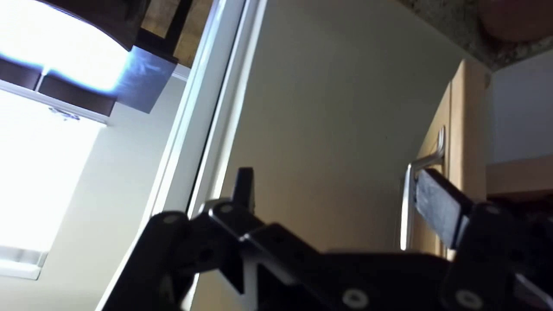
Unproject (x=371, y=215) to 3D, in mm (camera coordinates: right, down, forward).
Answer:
(154, 98, 524)

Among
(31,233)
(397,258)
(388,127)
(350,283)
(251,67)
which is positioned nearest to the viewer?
(350,283)

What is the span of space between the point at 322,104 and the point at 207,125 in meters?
0.20

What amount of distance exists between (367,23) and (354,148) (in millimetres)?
266

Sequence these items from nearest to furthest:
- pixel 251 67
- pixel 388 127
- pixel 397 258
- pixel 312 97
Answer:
1. pixel 397 258
2. pixel 251 67
3. pixel 312 97
4. pixel 388 127

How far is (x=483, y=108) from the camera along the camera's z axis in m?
0.21

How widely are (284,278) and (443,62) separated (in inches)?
31.29

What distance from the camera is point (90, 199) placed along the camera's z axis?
1876 mm

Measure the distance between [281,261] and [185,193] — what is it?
1.456 feet

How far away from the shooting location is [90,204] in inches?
73.70

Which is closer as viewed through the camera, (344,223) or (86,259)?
(344,223)

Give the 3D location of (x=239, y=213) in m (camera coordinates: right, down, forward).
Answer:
(-0.014, 0.021, 0.114)

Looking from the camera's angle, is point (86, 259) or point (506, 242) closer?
point (506, 242)

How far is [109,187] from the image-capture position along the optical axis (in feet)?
6.31

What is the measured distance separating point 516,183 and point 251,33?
417 mm

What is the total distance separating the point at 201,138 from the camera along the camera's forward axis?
0.54 m

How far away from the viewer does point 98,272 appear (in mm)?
1840

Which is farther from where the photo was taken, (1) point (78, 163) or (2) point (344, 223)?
(1) point (78, 163)

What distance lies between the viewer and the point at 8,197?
1.75m

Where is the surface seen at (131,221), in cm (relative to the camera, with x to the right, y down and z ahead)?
(-90.0, 40.3, 194.3)

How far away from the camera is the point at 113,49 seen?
1.24 metres

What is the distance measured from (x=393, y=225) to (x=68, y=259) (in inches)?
75.69

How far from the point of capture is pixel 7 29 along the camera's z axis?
3.967 ft
